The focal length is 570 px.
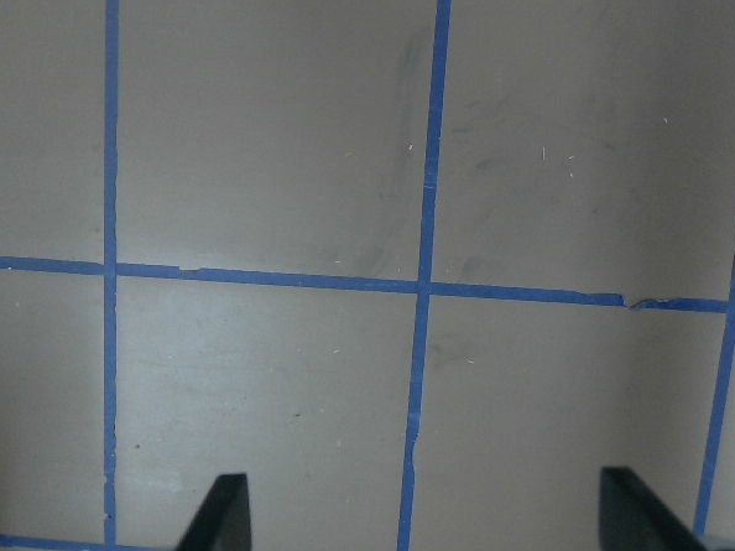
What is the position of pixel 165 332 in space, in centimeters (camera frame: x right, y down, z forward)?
(-15.9, 4.5, 45.5)

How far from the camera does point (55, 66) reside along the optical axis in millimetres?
429

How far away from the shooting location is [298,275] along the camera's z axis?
445mm

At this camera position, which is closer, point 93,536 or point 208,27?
point 208,27

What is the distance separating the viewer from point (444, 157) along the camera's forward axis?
42.8cm

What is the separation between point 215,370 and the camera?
458mm

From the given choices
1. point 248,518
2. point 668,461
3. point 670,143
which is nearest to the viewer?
point 248,518

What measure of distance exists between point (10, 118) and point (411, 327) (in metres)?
0.343

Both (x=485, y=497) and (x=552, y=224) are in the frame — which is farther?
(x=485, y=497)

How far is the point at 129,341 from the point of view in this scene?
457mm

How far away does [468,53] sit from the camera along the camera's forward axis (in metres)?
0.417

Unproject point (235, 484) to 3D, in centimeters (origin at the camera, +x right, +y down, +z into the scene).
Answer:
(-3.2, 5.2, 14.2)

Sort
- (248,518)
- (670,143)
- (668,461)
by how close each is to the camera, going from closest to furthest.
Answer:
(248,518) < (670,143) < (668,461)

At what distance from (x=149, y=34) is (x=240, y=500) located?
1.281 feet

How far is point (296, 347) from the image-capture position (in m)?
0.453

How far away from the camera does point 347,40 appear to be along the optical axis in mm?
419

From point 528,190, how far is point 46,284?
380 mm

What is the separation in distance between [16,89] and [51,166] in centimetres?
6.1

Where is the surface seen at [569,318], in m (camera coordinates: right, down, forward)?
(0.156, 0.033, 0.441)

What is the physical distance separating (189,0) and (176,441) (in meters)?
0.339

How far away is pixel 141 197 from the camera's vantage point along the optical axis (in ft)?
1.445

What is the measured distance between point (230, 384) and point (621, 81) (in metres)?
0.375
